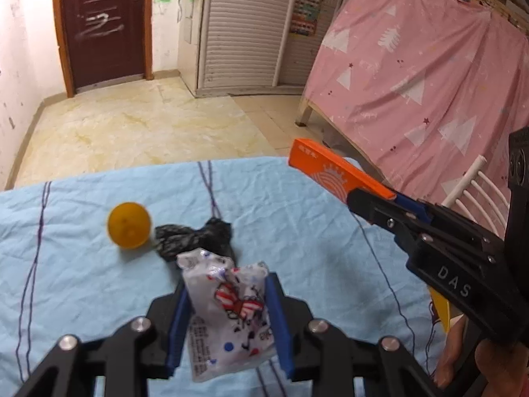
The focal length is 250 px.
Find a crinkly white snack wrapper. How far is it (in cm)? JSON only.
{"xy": [229, 321], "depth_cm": 9.8}
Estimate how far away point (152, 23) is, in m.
1.66
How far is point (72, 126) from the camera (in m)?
1.57
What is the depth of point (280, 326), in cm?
7.9
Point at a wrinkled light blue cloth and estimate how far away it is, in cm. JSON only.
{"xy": [64, 289], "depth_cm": 18.6}
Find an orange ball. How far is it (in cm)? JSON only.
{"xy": [128, 225], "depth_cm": 20.7}
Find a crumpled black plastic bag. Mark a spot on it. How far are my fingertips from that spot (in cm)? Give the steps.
Where the fingertips would meet: at (228, 285), depth ≈ 13.1 cm
Crumpled black plastic bag: at (193, 237), depth ≈ 20.0 cm
Forward = object depth − fingertip depth = 20.0 − 13.1 = 6.9 cm
Right of the fingertips ≈ -2.8 cm
Down from the fingertips ≈ -2.2 cm
Distance = √(forward² + right² + down²) = √(6.9² + (-2.8)² + (-2.2)²) = 7.8 cm
